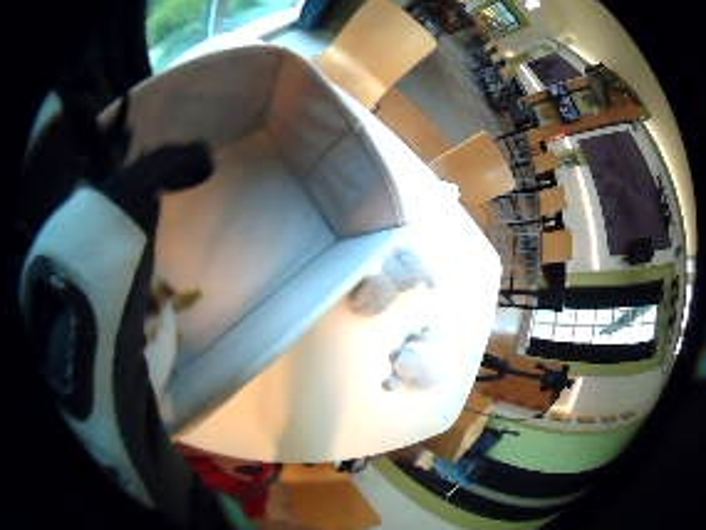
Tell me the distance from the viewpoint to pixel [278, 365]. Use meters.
About 0.277 meters from the camera.
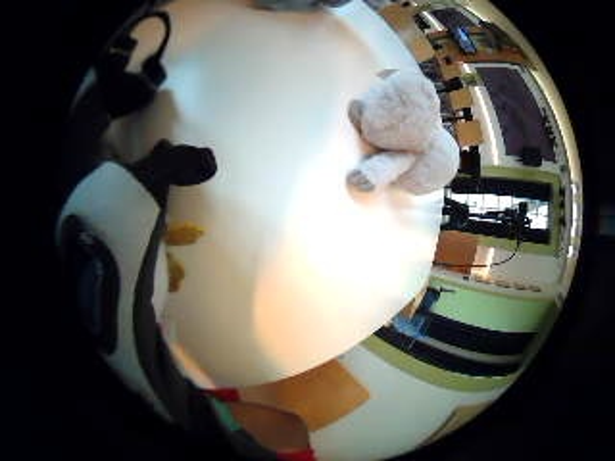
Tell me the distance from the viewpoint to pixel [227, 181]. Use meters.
About 0.087 meters from the camera.
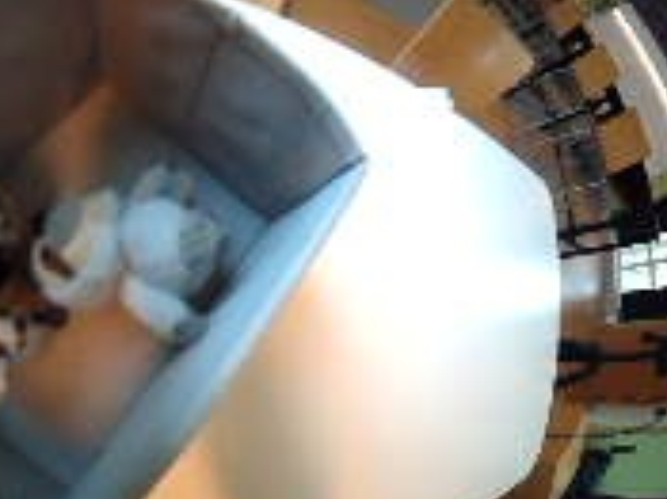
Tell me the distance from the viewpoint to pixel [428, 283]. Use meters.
About 0.393 meters from the camera.
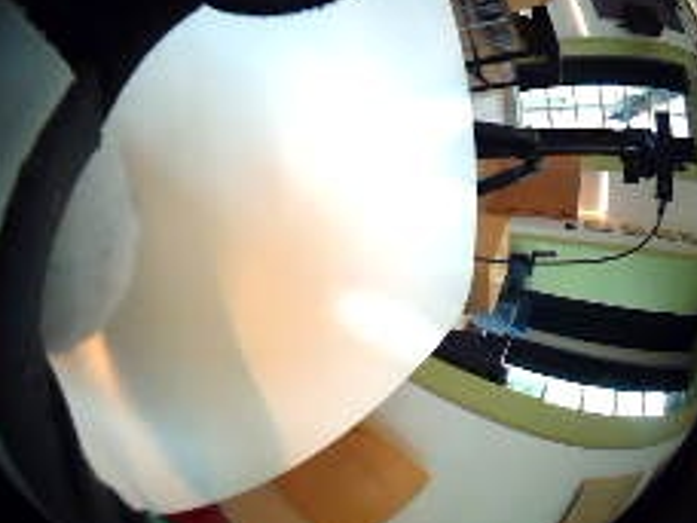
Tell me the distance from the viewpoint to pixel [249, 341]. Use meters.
About 0.141 meters from the camera.
